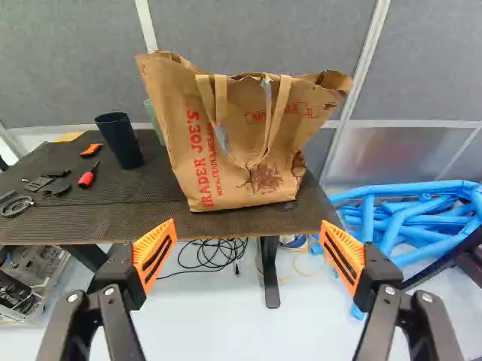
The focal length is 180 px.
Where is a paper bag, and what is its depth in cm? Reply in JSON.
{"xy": [248, 143], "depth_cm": 41.4}
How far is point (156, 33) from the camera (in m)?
0.655
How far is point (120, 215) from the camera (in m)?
0.454
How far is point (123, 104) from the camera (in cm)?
81.0
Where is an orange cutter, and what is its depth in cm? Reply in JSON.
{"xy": [92, 150], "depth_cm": 68.0}
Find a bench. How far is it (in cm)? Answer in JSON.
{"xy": [68, 226], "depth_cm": 43.0}
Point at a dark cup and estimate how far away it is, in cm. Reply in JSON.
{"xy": [120, 141], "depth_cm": 54.4}
